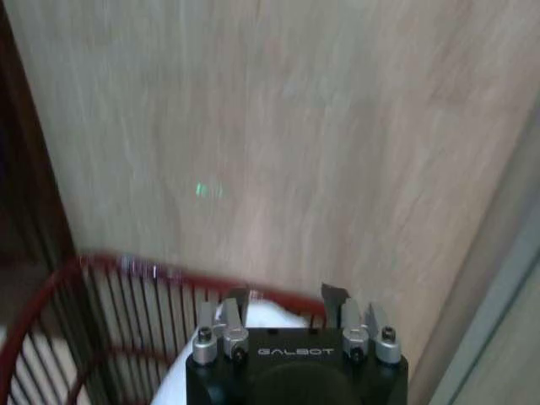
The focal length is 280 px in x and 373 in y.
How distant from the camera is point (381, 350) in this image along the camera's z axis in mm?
131

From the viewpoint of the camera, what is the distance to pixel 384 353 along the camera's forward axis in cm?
12.9

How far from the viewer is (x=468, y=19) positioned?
206 millimetres

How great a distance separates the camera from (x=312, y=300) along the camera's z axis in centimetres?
34.2

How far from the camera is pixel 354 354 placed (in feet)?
0.434

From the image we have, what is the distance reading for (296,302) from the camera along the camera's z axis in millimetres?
341

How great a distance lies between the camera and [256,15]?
227 mm

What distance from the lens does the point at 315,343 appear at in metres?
0.145
